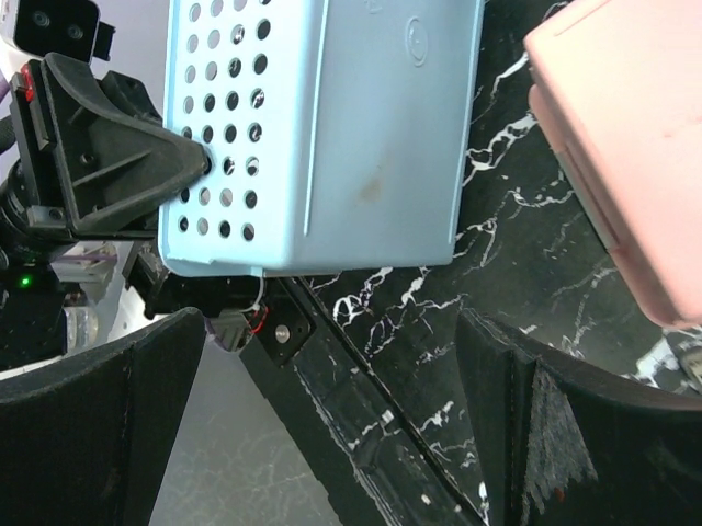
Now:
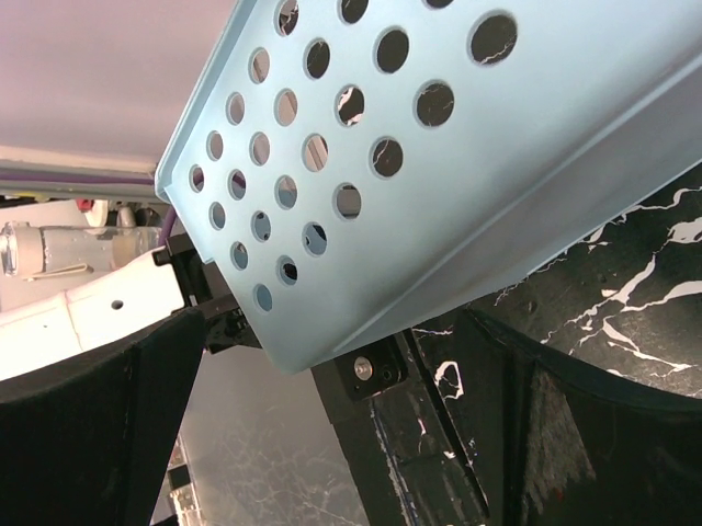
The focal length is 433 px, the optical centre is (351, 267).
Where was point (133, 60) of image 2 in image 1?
hidden
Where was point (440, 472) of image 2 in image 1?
[352, 387]
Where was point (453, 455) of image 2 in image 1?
[358, 369]
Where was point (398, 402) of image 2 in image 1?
[313, 351]
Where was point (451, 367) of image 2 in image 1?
[342, 302]
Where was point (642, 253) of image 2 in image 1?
hidden
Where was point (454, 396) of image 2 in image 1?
[348, 322]
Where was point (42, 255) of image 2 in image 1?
out of view
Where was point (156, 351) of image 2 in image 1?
on the gripper
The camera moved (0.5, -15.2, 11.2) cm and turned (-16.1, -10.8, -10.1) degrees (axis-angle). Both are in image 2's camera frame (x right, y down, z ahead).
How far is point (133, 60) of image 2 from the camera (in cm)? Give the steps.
In image 1: hidden, so can't triangulate
Depth: about 45.3 cm
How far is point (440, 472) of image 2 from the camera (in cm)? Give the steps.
In image 1: (352, 387)
Lens distortion: small
With the camera's turn undone = (352, 387) rotated by (16.1, 10.8, 10.1) degrees = (423, 269)
Disparity in y = 269 - 472 = -203 px
Pixels from centre = 269 - 267 = 2 px
Depth = (focal length * move down - pixels from centre * move ahead) / disparity = (433 * (-15.2) - 2 * 11.2) / (-203) = (-6581.6 - 22.4) / (-203) = -6604 / (-203) = 32.5 cm
